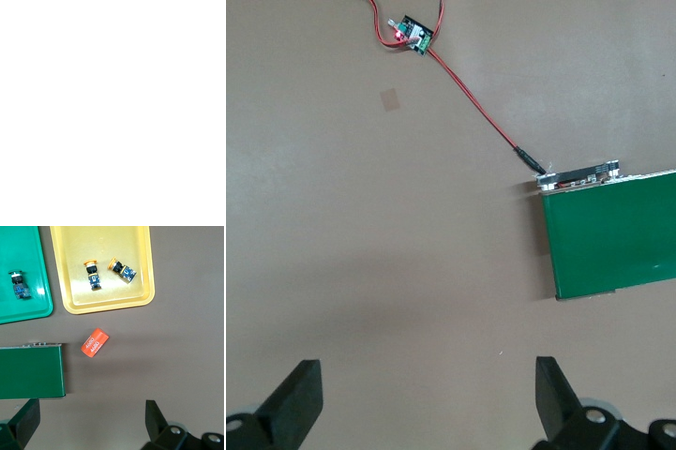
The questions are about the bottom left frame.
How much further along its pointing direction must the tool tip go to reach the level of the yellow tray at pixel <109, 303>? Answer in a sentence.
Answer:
Counting only the direction the gripper points, the yellow tray at pixel <109, 303> is ahead of the jaw tips by 38.5 cm.
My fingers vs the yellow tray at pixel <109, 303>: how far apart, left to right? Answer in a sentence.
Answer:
The TCP must translate sideways to align with the yellow tray at pixel <109, 303>, by 2.5 cm to the right.
